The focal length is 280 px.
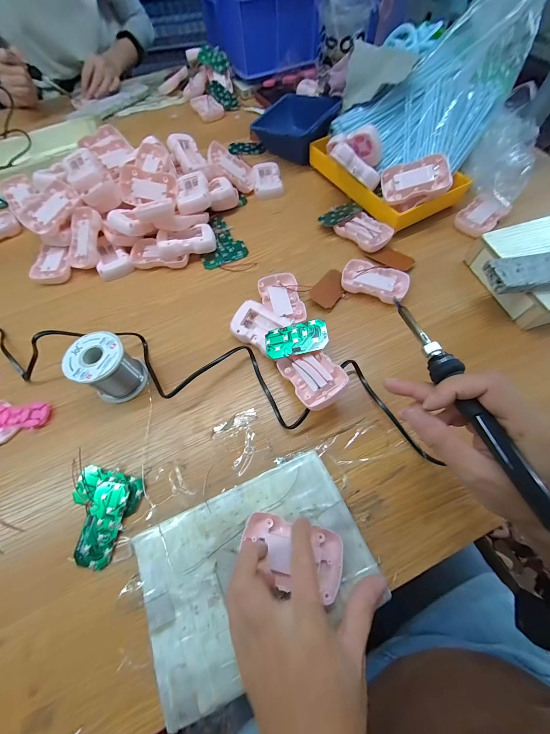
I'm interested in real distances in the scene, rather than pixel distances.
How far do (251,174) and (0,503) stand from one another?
1.949 feet

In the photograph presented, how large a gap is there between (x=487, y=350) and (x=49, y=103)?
3.765 ft

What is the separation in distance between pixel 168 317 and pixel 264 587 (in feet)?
1.115

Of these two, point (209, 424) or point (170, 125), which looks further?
point (170, 125)

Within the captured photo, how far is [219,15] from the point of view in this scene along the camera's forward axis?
2.032ft

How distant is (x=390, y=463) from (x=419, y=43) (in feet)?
2.259

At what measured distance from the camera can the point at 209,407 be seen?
335mm

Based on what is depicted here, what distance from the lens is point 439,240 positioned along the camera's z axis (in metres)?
0.439

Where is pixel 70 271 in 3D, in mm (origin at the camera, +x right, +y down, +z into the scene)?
(-322, -150, 441)

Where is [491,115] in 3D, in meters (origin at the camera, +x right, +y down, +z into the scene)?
(0.333, -0.388, 0.431)

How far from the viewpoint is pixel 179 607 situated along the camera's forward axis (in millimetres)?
246

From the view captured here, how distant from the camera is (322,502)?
27.8cm

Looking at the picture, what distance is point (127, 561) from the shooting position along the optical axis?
0.874 ft

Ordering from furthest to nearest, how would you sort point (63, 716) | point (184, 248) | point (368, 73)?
point (368, 73) > point (184, 248) > point (63, 716)

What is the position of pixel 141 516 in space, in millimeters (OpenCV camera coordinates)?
(-136, 153, 285)

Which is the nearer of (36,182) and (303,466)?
(303,466)

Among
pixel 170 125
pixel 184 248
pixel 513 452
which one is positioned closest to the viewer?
pixel 513 452

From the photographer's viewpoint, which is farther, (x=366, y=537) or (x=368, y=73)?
(x=368, y=73)

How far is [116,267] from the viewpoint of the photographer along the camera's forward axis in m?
0.428

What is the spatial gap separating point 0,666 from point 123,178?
591 mm

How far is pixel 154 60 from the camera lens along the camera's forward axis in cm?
104.9

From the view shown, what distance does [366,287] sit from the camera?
379mm

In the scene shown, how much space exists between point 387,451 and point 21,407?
42.9 centimetres
